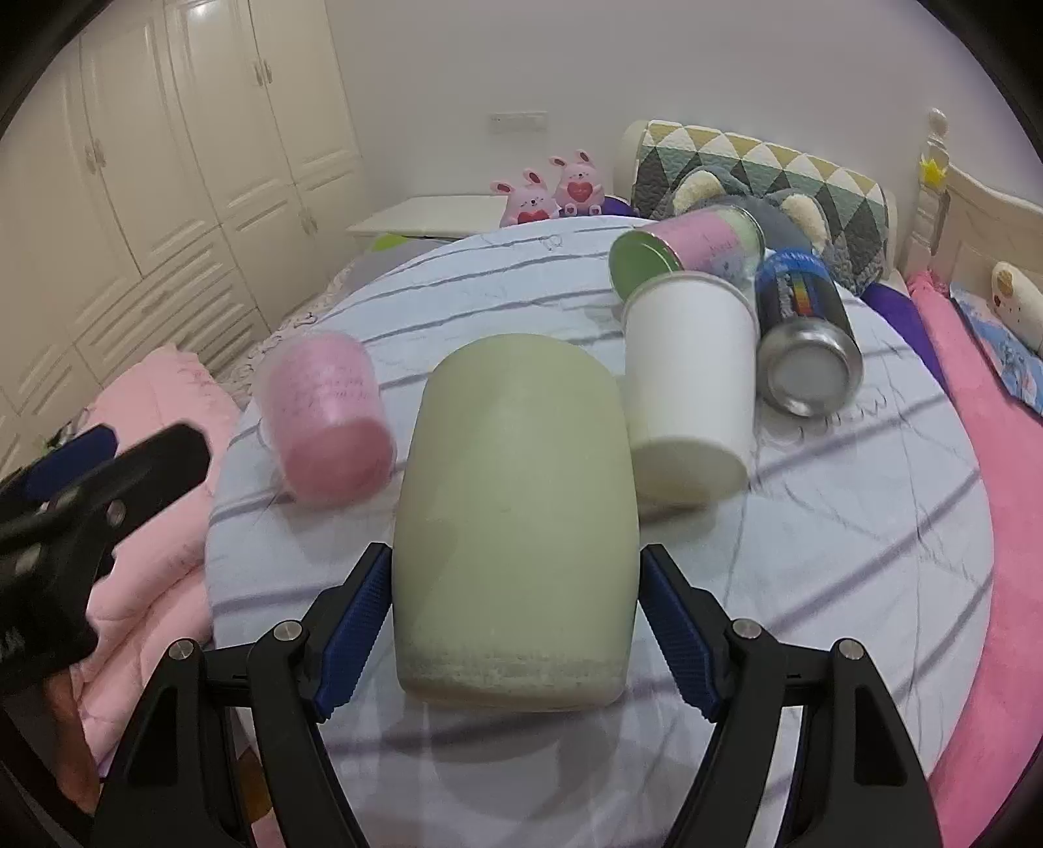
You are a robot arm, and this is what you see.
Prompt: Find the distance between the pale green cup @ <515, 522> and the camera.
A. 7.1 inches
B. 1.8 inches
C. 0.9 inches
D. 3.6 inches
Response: D

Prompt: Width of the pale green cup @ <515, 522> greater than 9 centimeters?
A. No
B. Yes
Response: A

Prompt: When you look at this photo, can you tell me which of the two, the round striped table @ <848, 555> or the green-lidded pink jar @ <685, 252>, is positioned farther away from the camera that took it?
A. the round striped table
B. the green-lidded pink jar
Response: B

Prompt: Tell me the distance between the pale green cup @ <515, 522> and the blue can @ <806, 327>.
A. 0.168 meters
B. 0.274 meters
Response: A

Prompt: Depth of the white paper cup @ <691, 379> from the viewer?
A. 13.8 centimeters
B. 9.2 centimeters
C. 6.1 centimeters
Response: A

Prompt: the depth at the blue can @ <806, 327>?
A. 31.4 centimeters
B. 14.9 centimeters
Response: B

